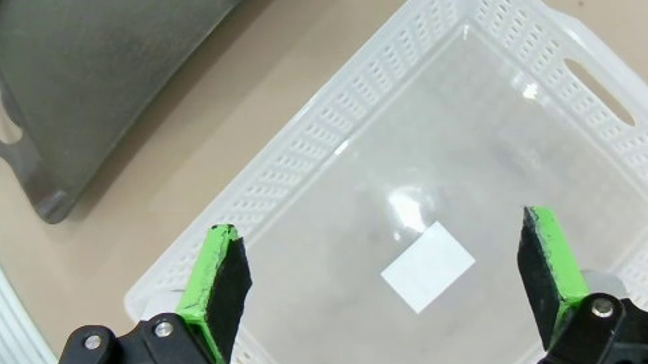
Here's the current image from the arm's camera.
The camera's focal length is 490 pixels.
What's the minimum gripper opening that fits around the small white paper slip?
1. 5 cm
2. 8 cm
1
Which is nearer to us in this shot, the tray located at (81, 24) or the small white paper slip?
1. the tray
2. the small white paper slip
2
what is distance of the white basket located at (474, 47) to the camera
1. 15 cm
2. 4 cm
3. 31 cm
4. 8 cm
3
Can you measure the small white paper slip located at (429, 266) to the tray located at (81, 24)?
1. 35 cm
2. 60 cm
1
